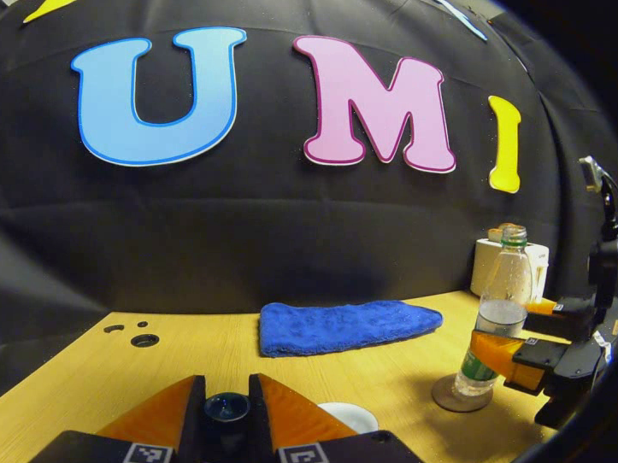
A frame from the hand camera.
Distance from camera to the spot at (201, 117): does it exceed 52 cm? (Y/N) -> N.
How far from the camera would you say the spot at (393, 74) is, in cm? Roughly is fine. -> 44 cm.
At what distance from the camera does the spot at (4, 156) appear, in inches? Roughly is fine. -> 10 in.
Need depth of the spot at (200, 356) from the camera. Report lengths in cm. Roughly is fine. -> 36 cm.
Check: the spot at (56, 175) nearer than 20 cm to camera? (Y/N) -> N.
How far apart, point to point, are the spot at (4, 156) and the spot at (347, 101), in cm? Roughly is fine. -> 68 cm.
